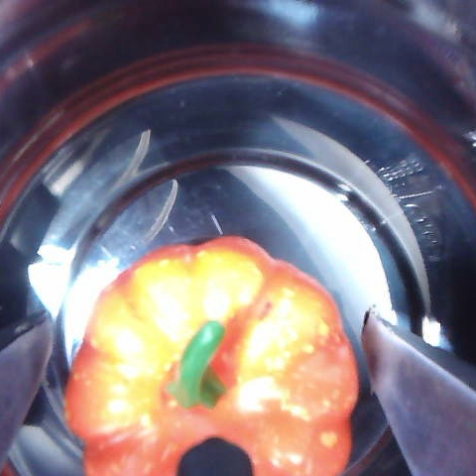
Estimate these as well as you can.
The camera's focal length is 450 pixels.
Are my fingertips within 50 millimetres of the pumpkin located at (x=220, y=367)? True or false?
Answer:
True
